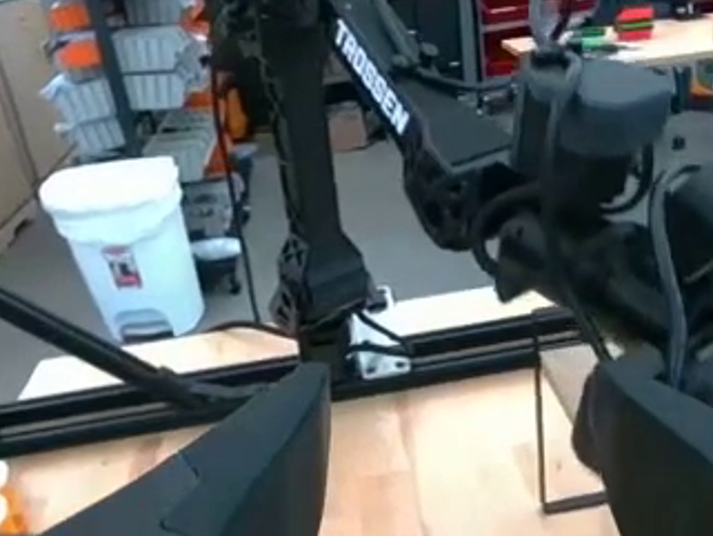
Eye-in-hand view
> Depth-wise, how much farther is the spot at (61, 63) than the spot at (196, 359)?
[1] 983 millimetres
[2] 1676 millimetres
2
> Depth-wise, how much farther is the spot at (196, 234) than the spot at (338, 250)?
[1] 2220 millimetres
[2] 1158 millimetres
1
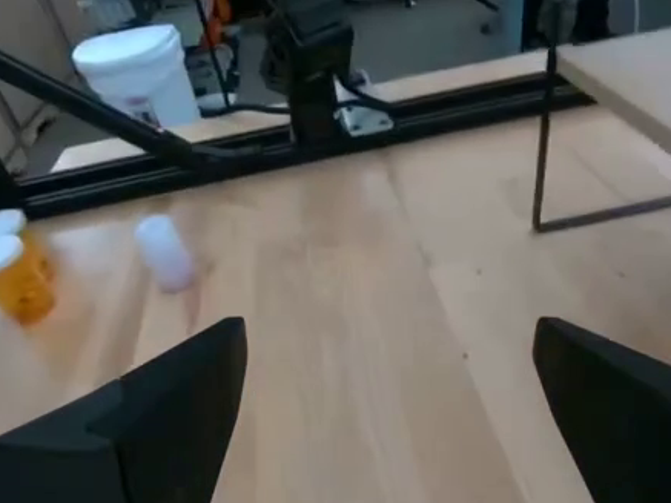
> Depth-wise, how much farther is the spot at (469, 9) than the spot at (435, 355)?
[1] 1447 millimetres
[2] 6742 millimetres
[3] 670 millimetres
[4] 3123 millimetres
4
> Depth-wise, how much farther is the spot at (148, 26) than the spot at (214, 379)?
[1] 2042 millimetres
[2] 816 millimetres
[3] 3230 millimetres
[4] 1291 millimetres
1
